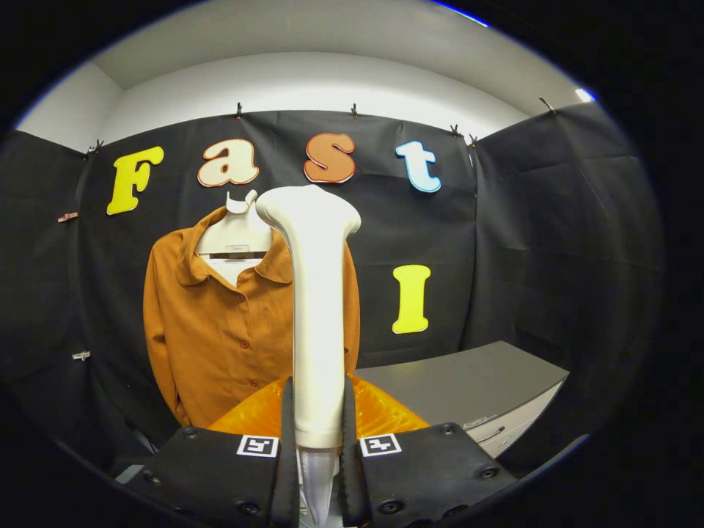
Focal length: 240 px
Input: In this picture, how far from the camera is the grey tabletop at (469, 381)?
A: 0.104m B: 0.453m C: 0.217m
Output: B: 0.453m
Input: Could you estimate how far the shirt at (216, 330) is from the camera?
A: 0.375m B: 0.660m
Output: A: 0.375m
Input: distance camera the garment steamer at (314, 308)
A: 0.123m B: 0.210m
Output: A: 0.123m
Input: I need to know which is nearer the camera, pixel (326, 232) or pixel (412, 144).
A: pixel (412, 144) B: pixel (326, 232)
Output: B: pixel (326, 232)
